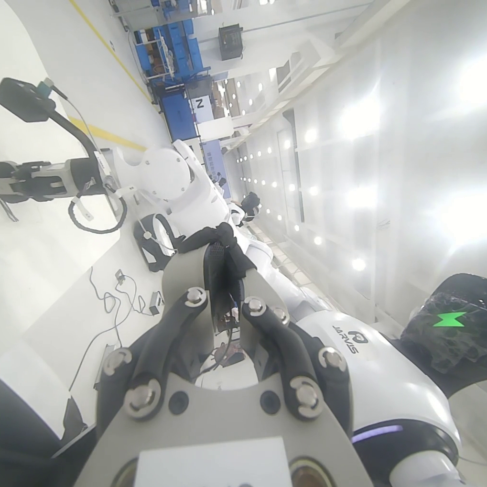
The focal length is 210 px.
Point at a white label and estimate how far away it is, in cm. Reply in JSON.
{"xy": [249, 472], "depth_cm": 4.6}
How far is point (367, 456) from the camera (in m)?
0.329
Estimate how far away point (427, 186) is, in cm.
340.6
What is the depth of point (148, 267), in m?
2.594
